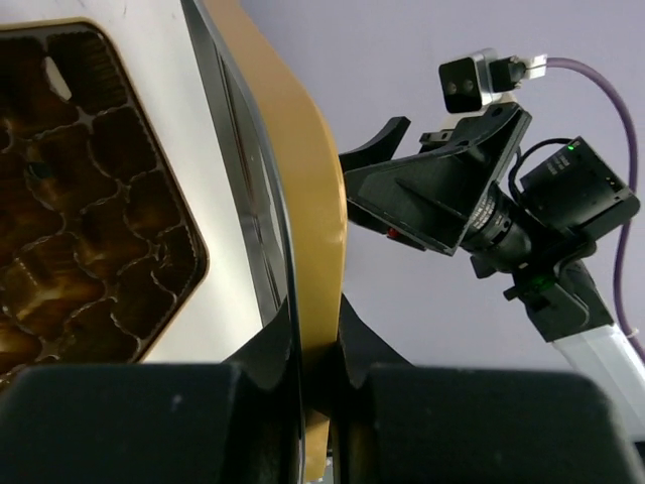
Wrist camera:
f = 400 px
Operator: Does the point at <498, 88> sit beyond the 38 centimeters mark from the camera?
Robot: no
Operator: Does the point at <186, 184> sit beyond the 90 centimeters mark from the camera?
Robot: no
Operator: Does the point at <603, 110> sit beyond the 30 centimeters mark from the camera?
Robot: yes
